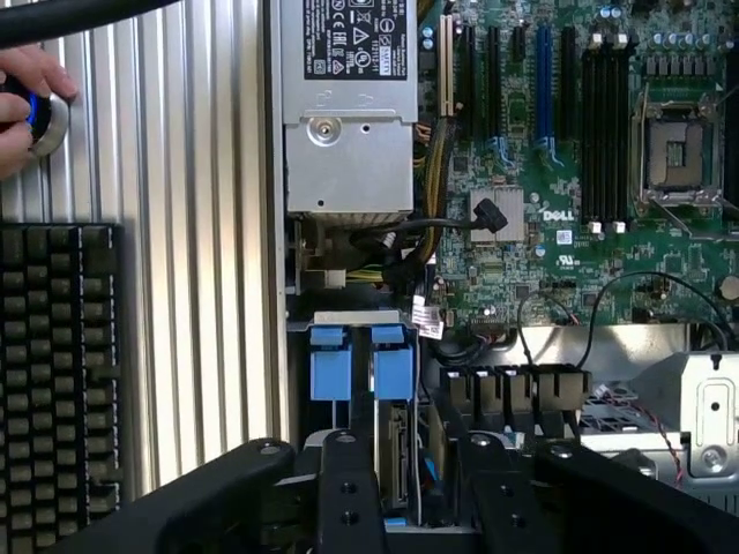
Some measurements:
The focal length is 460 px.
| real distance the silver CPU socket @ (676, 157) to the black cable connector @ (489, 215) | 19.9 cm. |
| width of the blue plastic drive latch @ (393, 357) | 2.2 cm. |
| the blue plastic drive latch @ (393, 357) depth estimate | 24.2 cm. |
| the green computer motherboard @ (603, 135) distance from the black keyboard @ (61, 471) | 52.3 cm. |
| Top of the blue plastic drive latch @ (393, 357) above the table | 16.2 cm. |
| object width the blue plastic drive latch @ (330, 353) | 2.1 cm. |
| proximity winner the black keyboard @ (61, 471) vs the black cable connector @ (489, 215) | The black cable connector. |
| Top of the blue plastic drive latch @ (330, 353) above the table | 16.3 cm. |
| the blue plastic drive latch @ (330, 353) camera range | 24.1 cm. |
